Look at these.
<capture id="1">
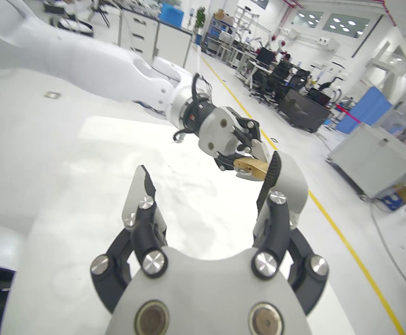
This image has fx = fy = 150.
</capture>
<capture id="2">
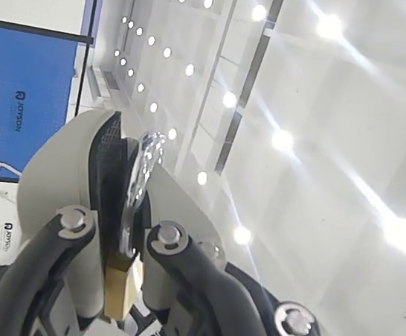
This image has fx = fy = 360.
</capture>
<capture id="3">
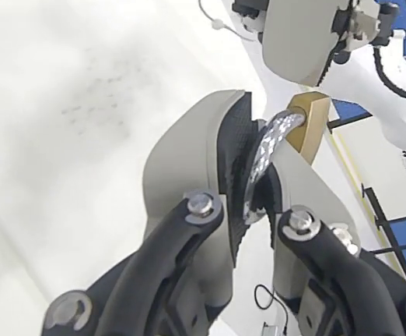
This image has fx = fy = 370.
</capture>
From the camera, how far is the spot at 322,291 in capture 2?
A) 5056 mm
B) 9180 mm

B)

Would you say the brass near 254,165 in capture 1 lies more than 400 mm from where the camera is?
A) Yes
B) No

B)

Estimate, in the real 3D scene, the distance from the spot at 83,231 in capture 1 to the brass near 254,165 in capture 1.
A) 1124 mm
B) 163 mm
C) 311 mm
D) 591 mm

C)

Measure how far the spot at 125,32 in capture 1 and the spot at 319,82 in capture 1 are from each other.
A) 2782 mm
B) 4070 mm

B)

